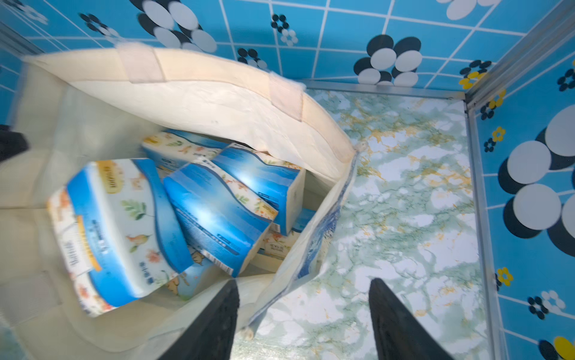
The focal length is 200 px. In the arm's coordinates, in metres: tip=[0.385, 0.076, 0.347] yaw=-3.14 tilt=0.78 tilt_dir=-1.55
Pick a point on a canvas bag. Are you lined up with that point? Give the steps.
Canvas bag: at (203, 102)
Where the gripper would land if it went straight down: (301, 258)
Offset right in the image ≈ -0.107 m
Offset up in the image ≈ 0.155 m
Image right, in the arm's axes = (cos(yaw), sin(yaw)) = (cos(-3.14), sin(-3.14)) = (-1.000, -0.002)
Image up, in the arm's axes = (-sin(yaw), cos(yaw)) = (0.002, -1.000)
Move = offset right × image right + offset up × image up = -0.107 × (-1.000, -0.002) + 0.155 × (0.002, -1.000) = (0.107, -0.155) m
Target = tip + move = (0.385, 0.076) + (0.107, -0.155) = (0.492, -0.079) m
Length of the move = √(0.107² + (-0.155)²) = 0.188 m
Lined up (within 0.02 m)? 0.188 ≥ 0.02, so no
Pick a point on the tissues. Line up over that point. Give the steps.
Tissues: at (214, 203)
Where the gripper would land if it went straight down: (301, 258)
Offset right in the image ≈ -0.102 m
Offset up in the image ≈ 0.063 m
Image right, in the arm's axes = (cos(yaw), sin(yaw)) = (cos(-3.14), sin(-3.14)) = (-1.000, -0.002)
Image up, in the arm's axes = (-sin(yaw), cos(yaw)) = (0.002, -1.000)
Move = offset right × image right + offset up × image up = -0.102 × (-1.000, -0.002) + 0.063 × (0.002, -1.000) = (0.102, -0.063) m
Target = tip + move = (0.385, 0.076) + (0.102, -0.063) = (0.487, 0.013) m
Length of the move = √(0.102² + (-0.063)²) = 0.120 m
Already lined up (within 0.02 m)? 0.120 ≥ 0.02, so no
